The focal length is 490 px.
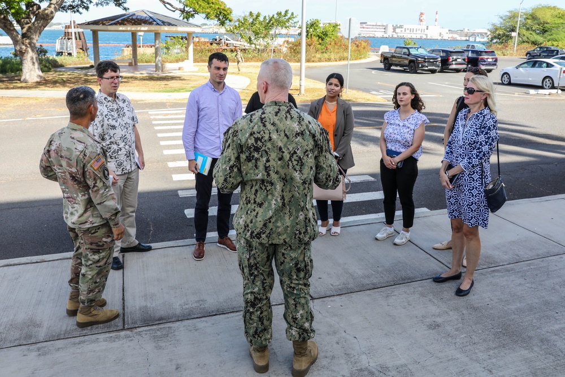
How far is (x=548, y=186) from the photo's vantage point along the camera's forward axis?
8.48m

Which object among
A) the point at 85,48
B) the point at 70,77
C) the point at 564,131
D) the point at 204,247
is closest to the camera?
the point at 204,247

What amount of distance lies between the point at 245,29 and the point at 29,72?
20045 mm

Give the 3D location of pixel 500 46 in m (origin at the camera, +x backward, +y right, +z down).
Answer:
(-60.81, 27.23, -17.75)

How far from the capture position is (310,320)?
3330 mm

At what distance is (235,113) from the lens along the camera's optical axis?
205 inches

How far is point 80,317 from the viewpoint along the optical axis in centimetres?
391

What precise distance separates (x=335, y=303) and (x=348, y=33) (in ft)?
58.5

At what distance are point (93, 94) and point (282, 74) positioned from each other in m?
1.55

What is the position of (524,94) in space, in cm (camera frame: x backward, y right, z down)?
(-2241, 1112, -434)

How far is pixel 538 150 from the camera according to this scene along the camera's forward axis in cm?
1125

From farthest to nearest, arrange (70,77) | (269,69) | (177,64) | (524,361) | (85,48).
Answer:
(85,48) → (177,64) → (70,77) → (524,361) → (269,69)

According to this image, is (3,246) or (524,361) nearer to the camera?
(524,361)

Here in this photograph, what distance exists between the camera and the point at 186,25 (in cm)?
2945

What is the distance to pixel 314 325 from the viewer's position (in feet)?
13.2

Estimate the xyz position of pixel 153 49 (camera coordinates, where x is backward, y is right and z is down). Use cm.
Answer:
(-4766, -1262, -1358)

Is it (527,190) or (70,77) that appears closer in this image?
(527,190)

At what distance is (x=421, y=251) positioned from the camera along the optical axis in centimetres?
548

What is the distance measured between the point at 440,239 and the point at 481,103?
1.99m

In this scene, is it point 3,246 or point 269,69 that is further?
point 3,246

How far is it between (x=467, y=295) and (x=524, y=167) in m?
6.26

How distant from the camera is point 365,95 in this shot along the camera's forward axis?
21.0 m

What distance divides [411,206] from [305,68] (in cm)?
3247
